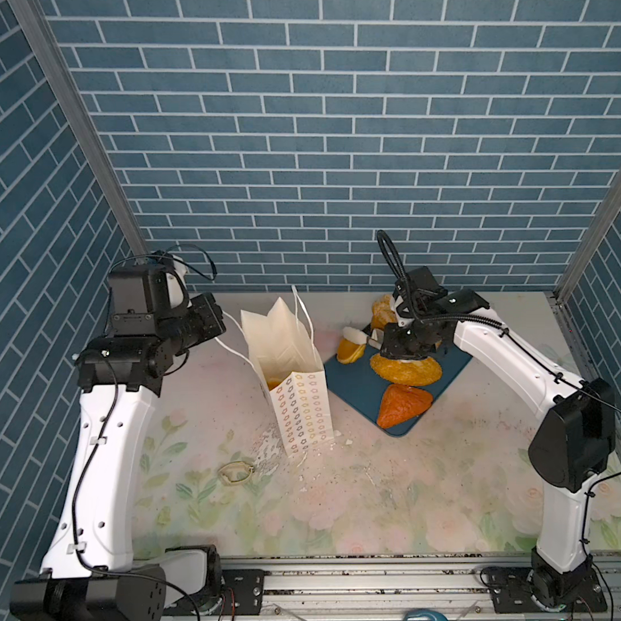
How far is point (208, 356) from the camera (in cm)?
109.7
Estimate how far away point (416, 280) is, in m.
0.705
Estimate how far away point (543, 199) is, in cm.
105.1
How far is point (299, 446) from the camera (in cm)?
90.5
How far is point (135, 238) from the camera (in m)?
1.111
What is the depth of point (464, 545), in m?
0.804
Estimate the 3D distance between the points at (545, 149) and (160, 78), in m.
0.835
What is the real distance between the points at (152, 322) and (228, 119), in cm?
59.2
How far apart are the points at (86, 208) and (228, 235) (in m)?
0.327
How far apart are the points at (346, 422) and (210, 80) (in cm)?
77.9
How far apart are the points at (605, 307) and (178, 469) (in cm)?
111.5
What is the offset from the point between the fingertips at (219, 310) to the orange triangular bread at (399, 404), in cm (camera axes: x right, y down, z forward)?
34.0, 20.3, 22.9
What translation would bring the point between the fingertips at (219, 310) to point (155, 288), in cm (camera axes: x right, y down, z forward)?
-1.6, -1.7, -20.4
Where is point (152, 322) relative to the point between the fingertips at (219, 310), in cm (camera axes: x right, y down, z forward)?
-1.3, 2.6, -22.0
